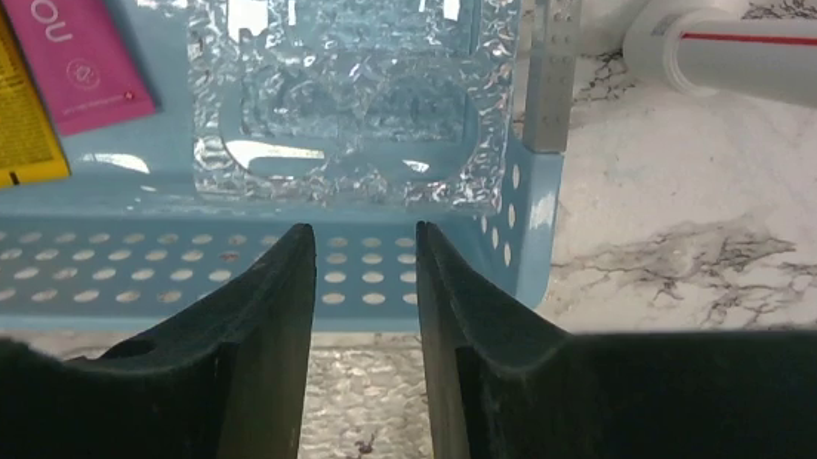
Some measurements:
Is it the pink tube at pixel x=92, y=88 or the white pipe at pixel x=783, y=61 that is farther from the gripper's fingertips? the pink tube
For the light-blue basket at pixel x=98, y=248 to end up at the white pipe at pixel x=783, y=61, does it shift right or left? right
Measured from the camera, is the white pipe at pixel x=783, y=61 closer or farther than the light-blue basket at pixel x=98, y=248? closer
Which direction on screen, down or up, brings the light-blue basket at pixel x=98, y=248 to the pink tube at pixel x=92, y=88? up
